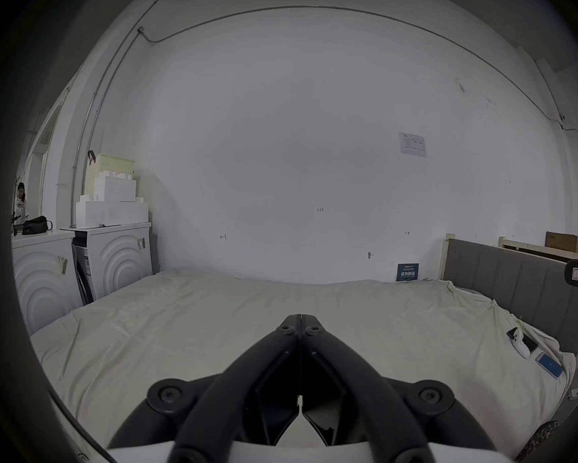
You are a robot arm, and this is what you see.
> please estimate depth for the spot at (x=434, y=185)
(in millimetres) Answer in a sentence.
The spot at (x=434, y=185) appears at a camera distance of 1058 millimetres.
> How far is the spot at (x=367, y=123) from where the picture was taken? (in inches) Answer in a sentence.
The spot at (x=367, y=123) has a depth from the camera of 42.7 inches.
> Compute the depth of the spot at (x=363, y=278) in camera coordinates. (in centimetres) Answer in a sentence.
The depth of the spot at (x=363, y=278) is 116.5 centimetres.
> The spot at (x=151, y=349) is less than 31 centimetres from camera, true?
no
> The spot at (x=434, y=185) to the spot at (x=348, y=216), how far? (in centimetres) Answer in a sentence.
Going straight from the spot at (x=434, y=185) to the spot at (x=348, y=216) covers 70.2 centimetres.
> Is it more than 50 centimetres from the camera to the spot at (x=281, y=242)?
yes
